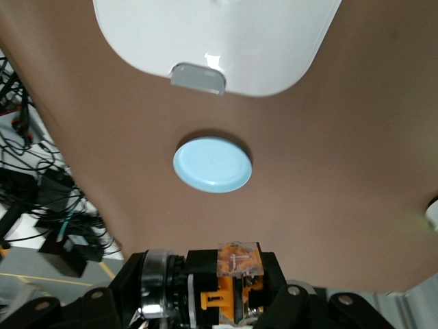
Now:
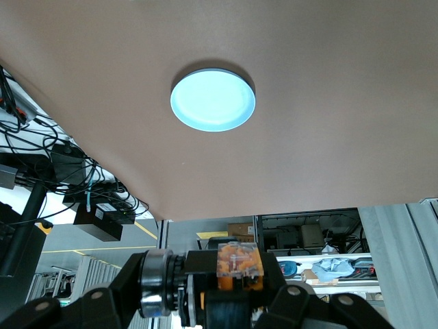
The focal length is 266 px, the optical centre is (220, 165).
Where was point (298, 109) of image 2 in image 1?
[288, 187]
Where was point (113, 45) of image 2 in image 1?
[137, 100]
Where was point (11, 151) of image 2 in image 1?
[2, 165]
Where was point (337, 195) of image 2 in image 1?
[310, 272]
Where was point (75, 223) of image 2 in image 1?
[40, 251]
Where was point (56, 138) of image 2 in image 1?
[52, 163]
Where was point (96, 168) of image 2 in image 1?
[82, 199]
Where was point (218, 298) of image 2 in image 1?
moved
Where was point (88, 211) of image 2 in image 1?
[58, 241]
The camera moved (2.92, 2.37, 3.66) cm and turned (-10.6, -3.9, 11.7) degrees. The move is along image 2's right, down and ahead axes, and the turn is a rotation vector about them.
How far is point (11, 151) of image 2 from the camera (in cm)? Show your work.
Match in image 1: (2, 165)
Lens distortion: small
Without the rotation = (2, 165) rotated by (10.6, 3.9, -11.7) degrees = (30, 158)
Shift in x = 30 - 11 = 19 px
Pixels from centre = 30 - 220 = -190 px
Depth = (focal length · move right - pixels from centre · move ahead) / shift = (266 · 2.92 - (-190) · 3.66) / 19 = (776.72 - (-695.4)) / 19 = 1472.12 / 19 = 77.5 cm
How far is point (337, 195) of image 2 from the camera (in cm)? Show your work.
Match in image 1: (310, 272)
Lens distortion: small
Without the rotation = (310, 272) rotated by (10.6, 3.9, -11.7) degrees = (340, 199)
Shift in y = 199 - 195 = 4 px, too small to triangulate
Depth ≈ 104.6 cm
